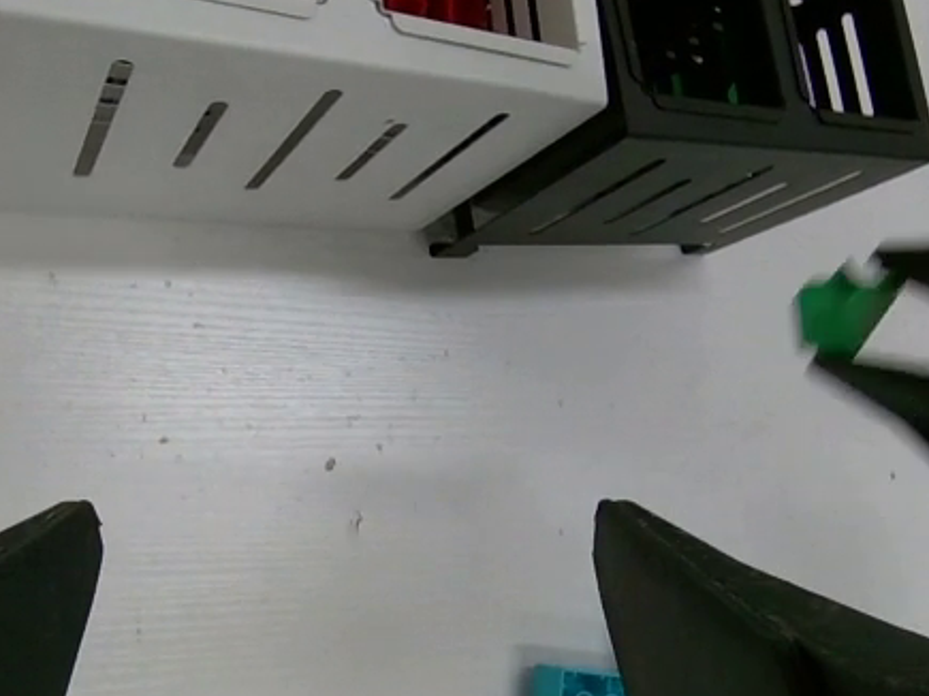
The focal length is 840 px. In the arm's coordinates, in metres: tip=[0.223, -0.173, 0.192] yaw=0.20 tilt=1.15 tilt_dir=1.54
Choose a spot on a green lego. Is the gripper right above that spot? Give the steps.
Green lego: pixel (840, 310)
Going straight down, the gripper lands at: (134, 564)
Offset right in the image ≈ 0.160 m
Offset up in the image ≈ 0.065 m
Image right, in the arm's axes = (cos(yaw), sin(yaw)) = (cos(0.20), sin(0.20)) = (0.980, 0.199)
Image up, in the arm's axes = (-sin(yaw), cos(yaw)) = (-0.199, 0.980)
Move = offset right × image right + offset up × image up = 0.160 × (0.980, 0.199) + 0.065 × (-0.199, 0.980) = (0.144, 0.096) m
Target = tip + move = (0.223, -0.173) + (0.144, 0.096) = (0.367, -0.077) m
Length of the move = √(0.144² + 0.096²) = 0.173 m
Lined up (within 0.02 m)? 0.173 ≥ 0.02, so no
